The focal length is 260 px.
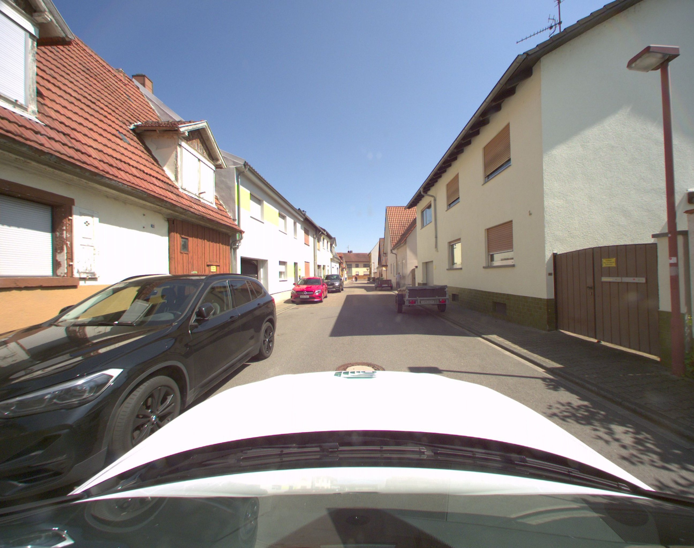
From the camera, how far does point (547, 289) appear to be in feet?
19.9

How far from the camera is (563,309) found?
5833mm

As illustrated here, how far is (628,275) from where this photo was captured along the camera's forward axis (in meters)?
4.39

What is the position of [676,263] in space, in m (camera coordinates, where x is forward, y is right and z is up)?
(3.61, 4.51, 0.13)

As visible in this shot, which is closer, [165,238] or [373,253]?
[165,238]

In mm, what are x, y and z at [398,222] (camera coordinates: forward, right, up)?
(29793, 5294, 5673)

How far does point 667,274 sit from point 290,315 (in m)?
9.44

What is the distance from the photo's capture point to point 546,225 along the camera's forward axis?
6085 mm

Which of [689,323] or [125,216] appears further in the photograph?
[125,216]

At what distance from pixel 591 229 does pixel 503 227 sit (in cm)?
211

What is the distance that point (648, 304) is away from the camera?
4070 millimetres

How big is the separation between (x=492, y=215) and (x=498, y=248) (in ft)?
3.47

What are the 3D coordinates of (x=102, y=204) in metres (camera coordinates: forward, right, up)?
(5.06, -4.86, 1.30)

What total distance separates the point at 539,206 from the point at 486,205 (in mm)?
2560

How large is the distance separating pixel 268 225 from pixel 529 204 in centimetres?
1148

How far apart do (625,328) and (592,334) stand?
2.32 ft

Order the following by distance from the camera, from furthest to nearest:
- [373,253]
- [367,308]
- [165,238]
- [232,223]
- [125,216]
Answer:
[373,253] > [367,308] > [232,223] > [165,238] > [125,216]

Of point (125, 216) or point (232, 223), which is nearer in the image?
point (125, 216)

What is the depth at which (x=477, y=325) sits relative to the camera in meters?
7.26

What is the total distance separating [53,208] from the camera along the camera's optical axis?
4413mm

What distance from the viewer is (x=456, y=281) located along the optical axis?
11.5 meters

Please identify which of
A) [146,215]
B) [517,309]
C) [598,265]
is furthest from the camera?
[517,309]

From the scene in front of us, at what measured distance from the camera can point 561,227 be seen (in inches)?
239
